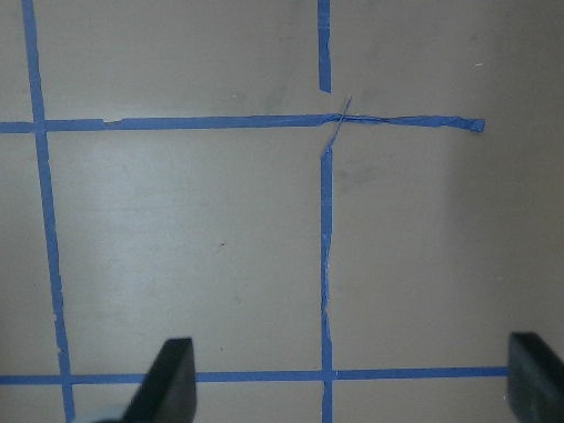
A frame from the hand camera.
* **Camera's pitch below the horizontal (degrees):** 75
